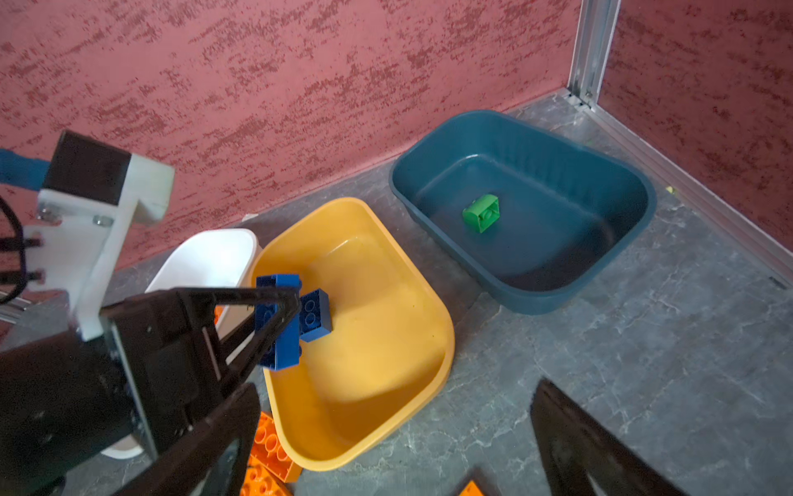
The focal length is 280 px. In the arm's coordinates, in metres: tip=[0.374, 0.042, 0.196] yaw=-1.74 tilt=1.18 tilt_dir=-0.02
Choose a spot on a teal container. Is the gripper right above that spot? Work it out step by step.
Teal container: pixel (576, 202)
Spot straight below the gripper: (464, 449)
Gap right in the image: about 0.160 m
Gap up in the image: about 0.205 m
Image right, in the arm's axes = (cos(yaw), sin(yaw)) = (cos(-1.74), sin(-1.74)) = (-0.168, -0.986)
Image up, in the arm's axes = (-sin(yaw), cos(yaw)) = (0.986, -0.168)
Move = gap right * image right + gap up * image up = 0.160 * (-0.168, -0.986) + 0.205 * (0.986, -0.168) = (0.175, -0.192) m
Target = tip + move = (0.374, 0.042) + (0.175, -0.192) = (0.549, -0.150) m
Length of the move = sqrt(0.175^2 + (-0.192)^2) = 0.260 m
Lined up (within 0.02 m)? 0.260 >= 0.02, so no
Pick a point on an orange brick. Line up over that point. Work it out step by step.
Orange brick: pixel (268, 451)
Spot straight below the gripper: (464, 449)
Gap right in the image: about -0.174 m
Gap up in the image: about 0.002 m
Image right, in the arm's axes = (cos(yaw), sin(yaw)) = (cos(-1.74), sin(-1.74)) = (-0.168, -0.986)
Image up, in the arm's axes = (-sin(yaw), cos(yaw)) = (0.986, -0.168)
Move = gap right * image right + gap up * image up = -0.174 * (-0.168, -0.986) + 0.002 * (0.986, -0.168) = (0.031, 0.171) m
Target = tip + move = (0.374, 0.042) + (0.031, 0.171) = (0.405, 0.213) m
Length of the move = sqrt(0.031^2 + 0.171^2) = 0.174 m
Lined up before the move (within 0.02 m)? 0.174 >= 0.02, so no
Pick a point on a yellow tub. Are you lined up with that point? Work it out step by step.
Yellow tub: pixel (370, 373)
Spot straight below the gripper: (464, 449)
Gap right in the image: about -0.083 m
Gap up in the image: about 0.062 m
Image right, in the arm's axes = (cos(yaw), sin(yaw)) = (cos(-1.74), sin(-1.74)) = (-0.168, -0.986)
Image up, in the arm's axes = (-sin(yaw), cos(yaw)) = (0.986, -0.168)
Move = gap right * image right + gap up * image up = -0.083 * (-0.168, -0.986) + 0.062 * (0.986, -0.168) = (0.075, 0.071) m
Target = tip + move = (0.374, 0.042) + (0.075, 0.071) = (0.449, 0.113) m
Length of the move = sqrt(0.075^2 + 0.071^2) = 0.103 m
Lined up (within 0.02 m)? 0.103 >= 0.02, so no
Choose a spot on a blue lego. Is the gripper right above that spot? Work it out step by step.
Blue lego: pixel (315, 312)
Spot straight below the gripper: (464, 449)
Gap right in the image: about -0.146 m
Gap up in the image: about 0.125 m
Image right, in the arm's axes = (cos(yaw), sin(yaw)) = (cos(-1.74), sin(-1.74)) = (-0.168, -0.986)
Image up, in the arm's axes = (-sin(yaw), cos(yaw)) = (0.986, -0.168)
Move = gap right * image right + gap up * image up = -0.146 * (-0.168, -0.986) + 0.125 * (0.986, -0.168) = (0.148, 0.123) m
Target = tip + move = (0.374, 0.042) + (0.148, 0.123) = (0.522, 0.165) m
Length of the move = sqrt(0.148^2 + 0.123^2) = 0.192 m
Lined up (within 0.02 m)? 0.192 >= 0.02, so no
